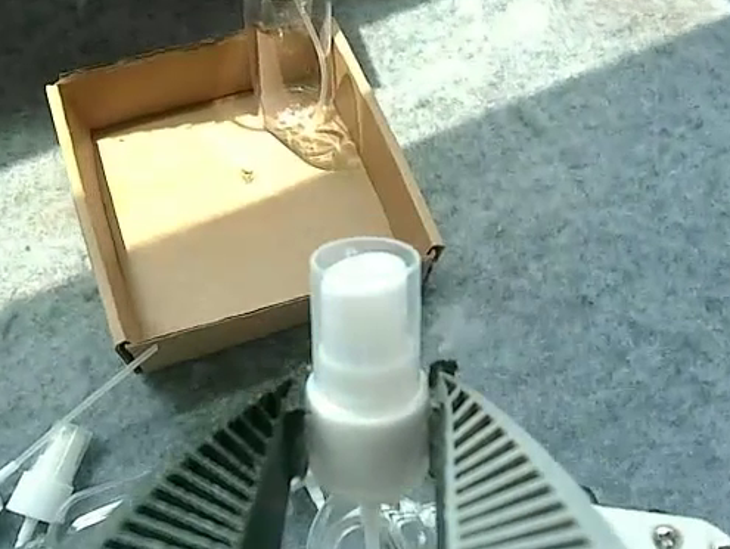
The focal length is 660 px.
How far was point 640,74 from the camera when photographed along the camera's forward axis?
16.38 inches

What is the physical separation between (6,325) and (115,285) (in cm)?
6.5

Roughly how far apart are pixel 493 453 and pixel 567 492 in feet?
0.048

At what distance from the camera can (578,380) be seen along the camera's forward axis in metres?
0.330

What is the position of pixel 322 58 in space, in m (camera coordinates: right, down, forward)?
(-0.022, -0.109, 0.340)

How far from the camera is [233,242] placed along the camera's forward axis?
346 mm

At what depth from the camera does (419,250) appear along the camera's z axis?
12.66 inches

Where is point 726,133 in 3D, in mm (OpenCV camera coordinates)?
(211, -82, 401)

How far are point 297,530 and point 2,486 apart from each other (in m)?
0.131

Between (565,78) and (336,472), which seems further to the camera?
(565,78)

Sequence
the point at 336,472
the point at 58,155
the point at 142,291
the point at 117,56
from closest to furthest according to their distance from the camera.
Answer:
the point at 336,472 < the point at 142,291 < the point at 58,155 < the point at 117,56

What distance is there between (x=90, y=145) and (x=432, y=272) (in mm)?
196

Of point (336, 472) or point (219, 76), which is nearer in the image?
point (336, 472)

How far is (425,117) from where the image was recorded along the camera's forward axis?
0.391 metres

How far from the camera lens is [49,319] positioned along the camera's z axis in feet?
1.057

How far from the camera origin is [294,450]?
12.1 cm

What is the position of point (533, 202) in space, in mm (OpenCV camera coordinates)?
(92, -39, 371)

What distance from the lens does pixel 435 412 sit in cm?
12.6

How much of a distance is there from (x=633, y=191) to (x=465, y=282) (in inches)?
4.50

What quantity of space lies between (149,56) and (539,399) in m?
0.262

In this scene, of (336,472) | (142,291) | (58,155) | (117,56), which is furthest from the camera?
(117,56)

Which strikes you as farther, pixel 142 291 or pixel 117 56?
pixel 117 56

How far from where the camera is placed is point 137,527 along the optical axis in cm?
9.0
